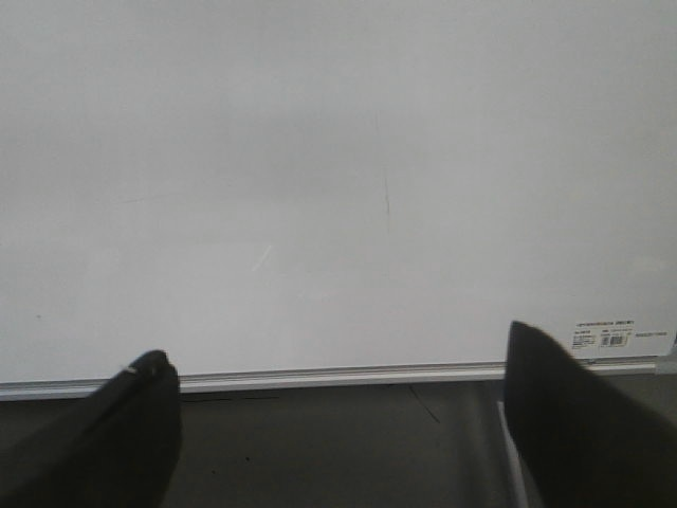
How much farther than the spot at (139, 374) is the spot at (187, 457) from the camera? Roughly is fine.
0.94 m

